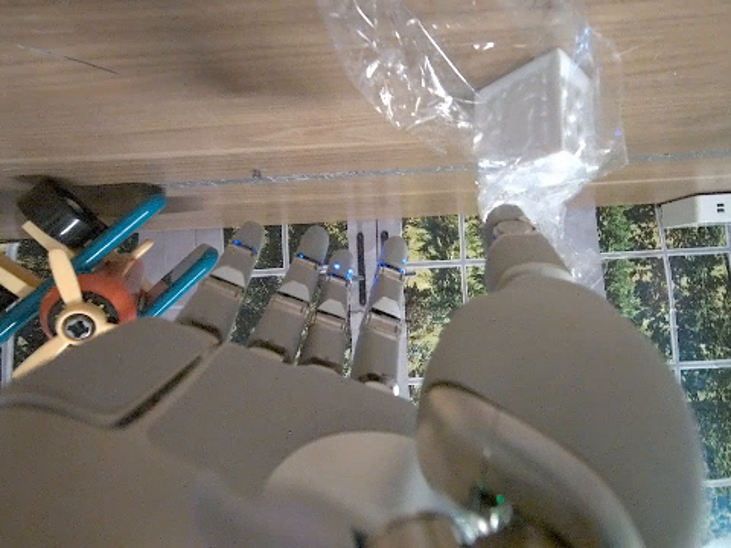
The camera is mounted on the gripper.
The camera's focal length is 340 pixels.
What's the camera's distance to the spot at pixel 58,250?
(A) 12.1 inches (B) 5.8 inches

A

In this picture, how far from the camera is the spot at pixel 69,198?
(A) 13.4 inches (B) 21.1 inches

A

Determine the distance from the spot at pixel 69,198 to the spot at pixel 265,34.
(A) 11.9 inches (B) 20.2 inches

A

What distance separates the spot at pixel 276,84 from the camera?
(A) 15.3 inches (B) 8.0 inches (C) 29.0 inches

B

What's the camera depth reading for the spot at pixel 440,194?
(A) 10.0 inches (B) 35.5 inches (C) 18.8 inches

C

Relative to the camera, is the spot at pixel 664,286 nearer than the spot at pixel 265,34?
(A) Yes (B) No

B

Work out how far the spot at pixel 719,93 is from the camera's viewpoint.
(A) 9.5 inches (B) 4.5 inches

A

